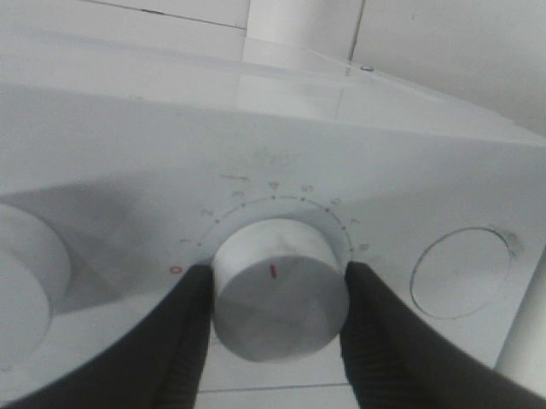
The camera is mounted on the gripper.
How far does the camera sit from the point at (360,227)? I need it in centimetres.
12.5 centimetres
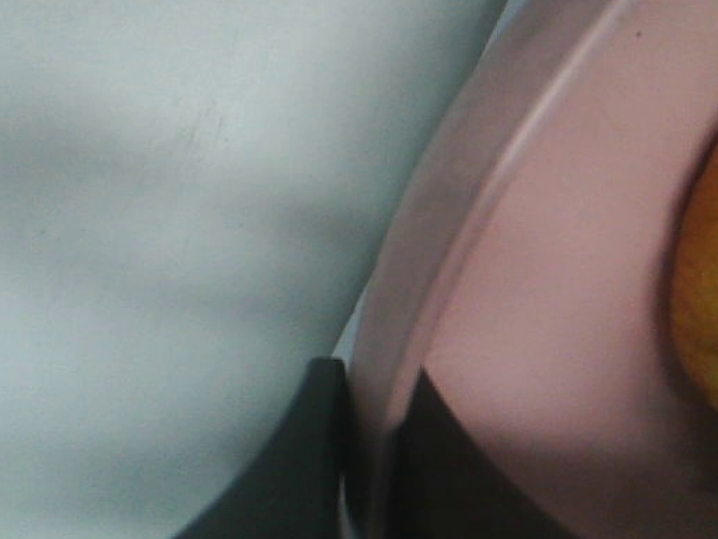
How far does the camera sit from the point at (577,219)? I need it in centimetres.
12.5 centimetres
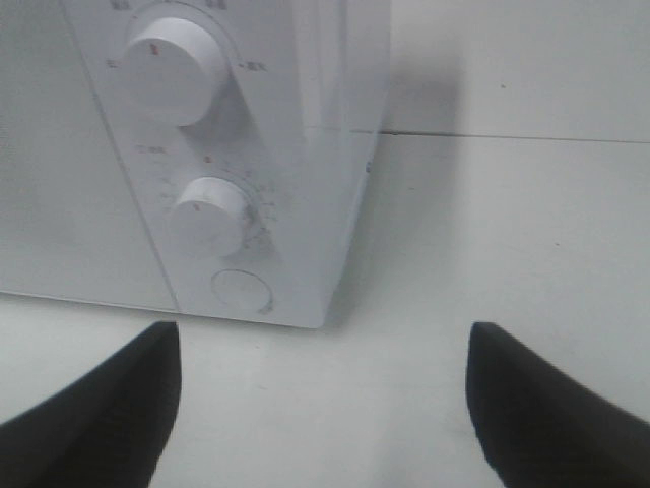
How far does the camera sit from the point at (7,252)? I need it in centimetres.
31.4 centimetres
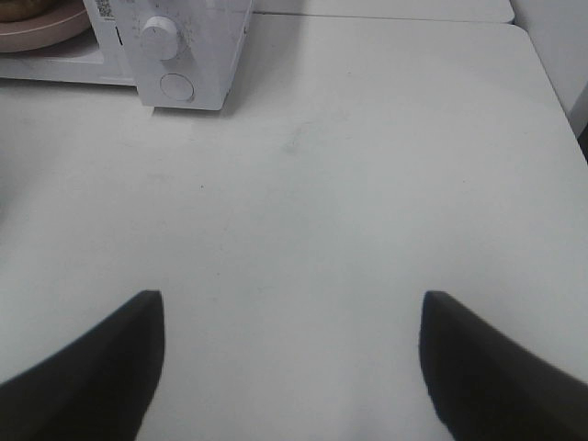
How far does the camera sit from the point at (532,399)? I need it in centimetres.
7.3 centimetres
